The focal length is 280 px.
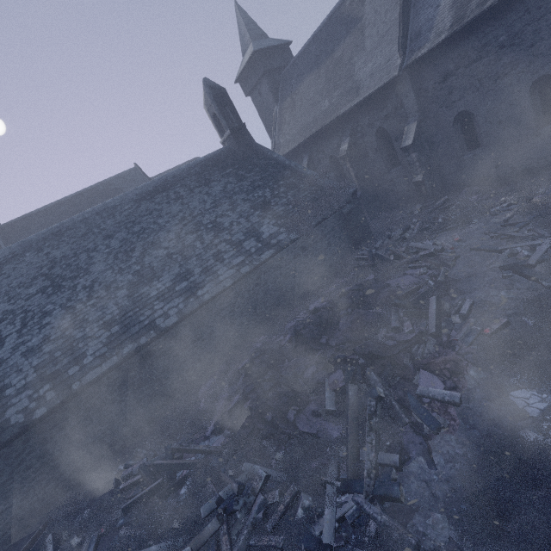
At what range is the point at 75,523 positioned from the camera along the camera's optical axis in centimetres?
768

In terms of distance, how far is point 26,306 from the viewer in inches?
448

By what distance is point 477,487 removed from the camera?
4.05m

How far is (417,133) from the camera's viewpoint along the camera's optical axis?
14.1 m

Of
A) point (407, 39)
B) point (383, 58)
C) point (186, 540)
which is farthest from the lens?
point (383, 58)

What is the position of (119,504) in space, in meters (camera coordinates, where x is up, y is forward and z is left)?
(-6.38, 7.69, 4.36)

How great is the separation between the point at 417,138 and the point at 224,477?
16433 mm

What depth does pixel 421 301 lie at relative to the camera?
8.36 metres

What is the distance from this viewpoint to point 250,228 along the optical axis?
13781 mm

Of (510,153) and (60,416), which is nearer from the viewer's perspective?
(60,416)

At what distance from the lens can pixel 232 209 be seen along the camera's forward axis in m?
14.6

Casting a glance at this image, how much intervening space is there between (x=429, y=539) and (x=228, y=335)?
9.12m

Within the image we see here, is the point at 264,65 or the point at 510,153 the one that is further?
the point at 264,65

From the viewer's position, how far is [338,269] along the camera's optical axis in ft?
45.3

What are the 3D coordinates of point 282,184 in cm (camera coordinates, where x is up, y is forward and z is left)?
(522, 1584, -42)

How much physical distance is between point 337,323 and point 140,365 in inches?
295

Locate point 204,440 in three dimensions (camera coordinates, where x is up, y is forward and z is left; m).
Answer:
(-5.00, 8.35, 2.15)

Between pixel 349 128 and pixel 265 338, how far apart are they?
14.3m

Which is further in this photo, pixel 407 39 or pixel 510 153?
pixel 407 39

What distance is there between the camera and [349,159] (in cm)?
1762

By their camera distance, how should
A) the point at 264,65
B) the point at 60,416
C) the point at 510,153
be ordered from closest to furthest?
the point at 60,416 < the point at 510,153 < the point at 264,65

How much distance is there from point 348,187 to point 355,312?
8.23 metres

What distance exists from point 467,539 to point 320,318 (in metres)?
6.52
